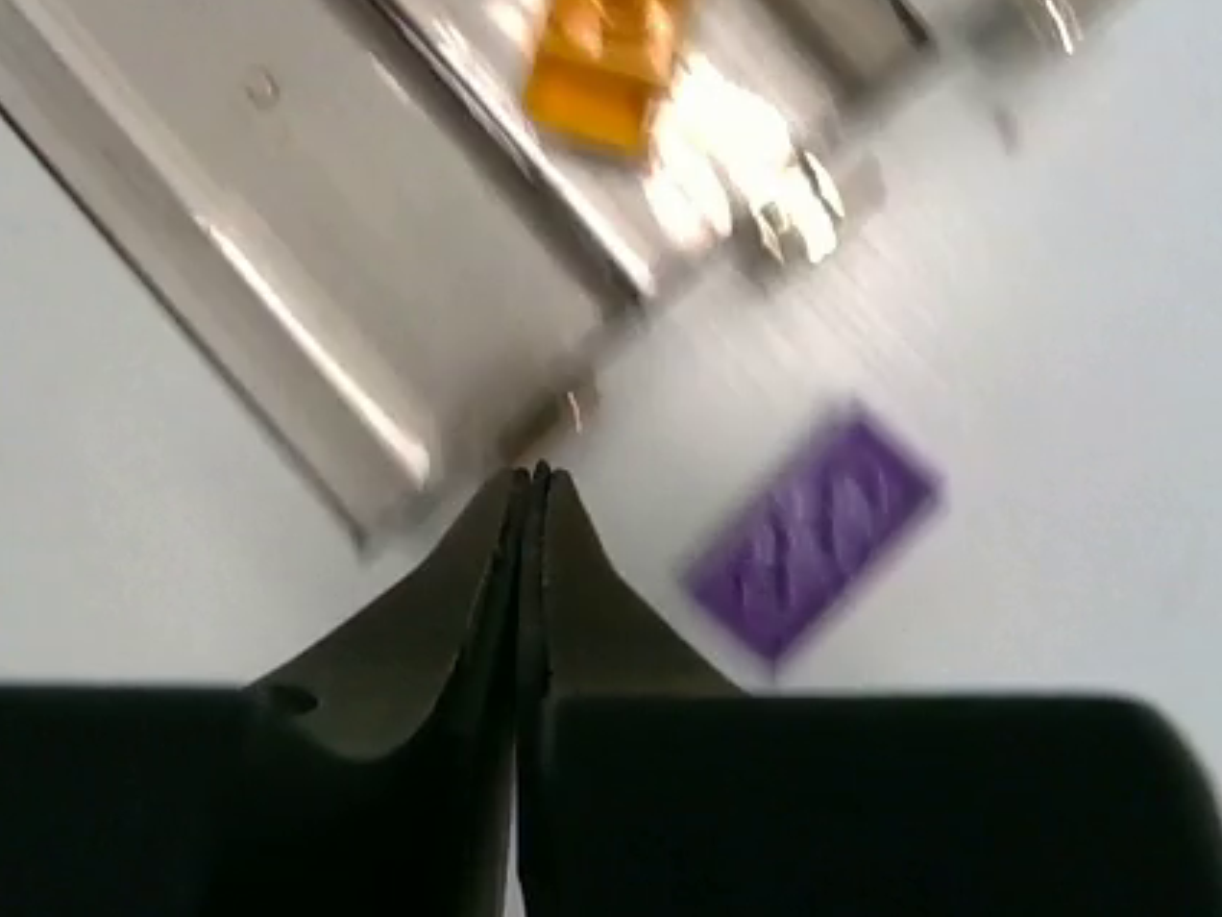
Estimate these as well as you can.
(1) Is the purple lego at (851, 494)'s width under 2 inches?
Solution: yes
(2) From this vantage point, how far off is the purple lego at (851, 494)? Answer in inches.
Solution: Close to 11 inches.
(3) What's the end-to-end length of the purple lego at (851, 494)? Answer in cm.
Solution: It measures roughly 6 centimetres.
